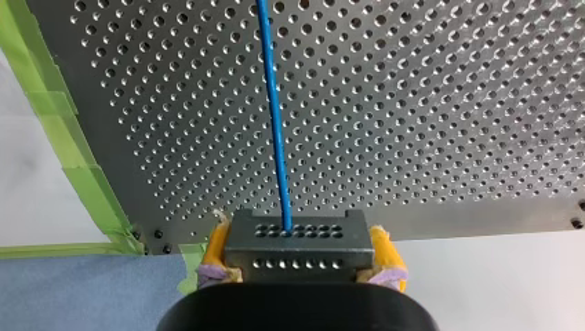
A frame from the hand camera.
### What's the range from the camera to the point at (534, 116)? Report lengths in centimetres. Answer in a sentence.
Relative to the camera, the point at (534, 116) sits at a depth of 39.5 cm.

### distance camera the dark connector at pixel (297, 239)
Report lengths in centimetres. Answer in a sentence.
In camera coordinates, the dark connector at pixel (297, 239) has a depth of 11.6 cm.

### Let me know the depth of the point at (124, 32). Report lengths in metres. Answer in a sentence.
Relative to the camera, the point at (124, 32) sits at a depth of 0.351 m.

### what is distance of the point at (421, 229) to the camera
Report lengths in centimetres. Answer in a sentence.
The z-distance from the camera to the point at (421, 229) is 50.4 cm.

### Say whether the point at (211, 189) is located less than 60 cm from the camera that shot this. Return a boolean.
True

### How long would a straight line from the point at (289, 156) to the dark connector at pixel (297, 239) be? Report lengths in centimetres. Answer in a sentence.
Measured in 3D, the distance from the point at (289, 156) to the dark connector at pixel (297, 239) is 32.2 cm.

